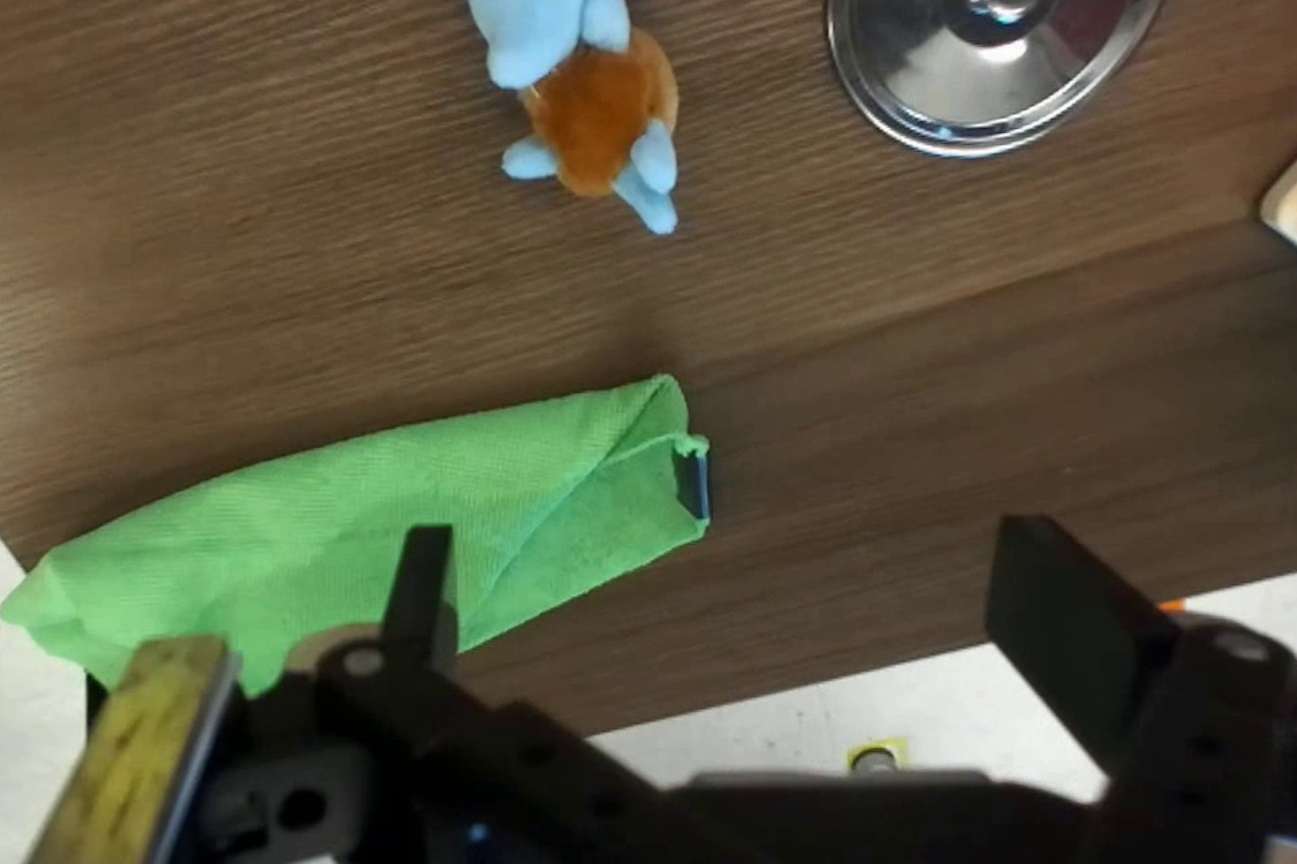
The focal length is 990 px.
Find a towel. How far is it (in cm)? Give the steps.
Location: (332, 513)
Endpoints: (13, 625), (707, 482)
Size in the image = √((707 − 13)² + (625 − 482)²) = 709 px
Real size ≈ 26.9 cm
Depth = focal length × real size ÷ size in the image = 990 × 26.9 ÷ 709 = 37.6 cm
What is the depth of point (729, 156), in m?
0.304
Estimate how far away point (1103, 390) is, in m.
0.350
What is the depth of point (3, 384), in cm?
33.9
